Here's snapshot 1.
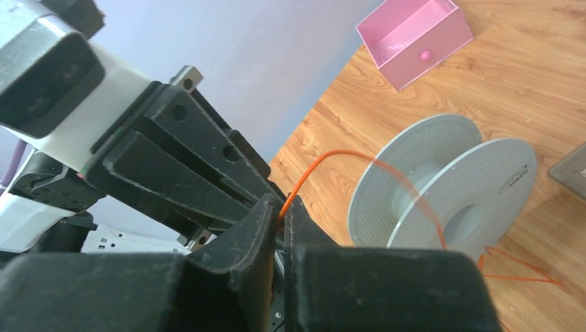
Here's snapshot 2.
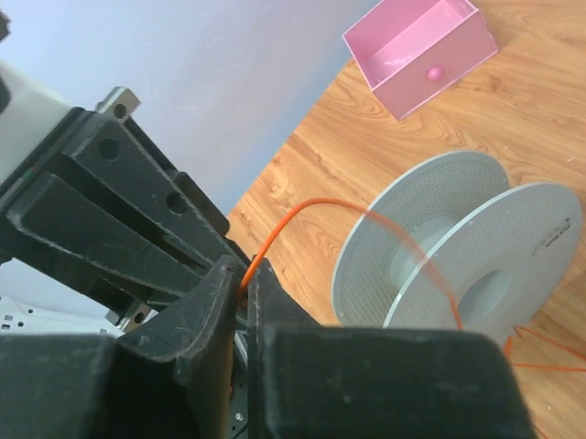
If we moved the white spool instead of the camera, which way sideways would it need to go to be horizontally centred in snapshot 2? Left
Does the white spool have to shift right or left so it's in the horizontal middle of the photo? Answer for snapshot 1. Left
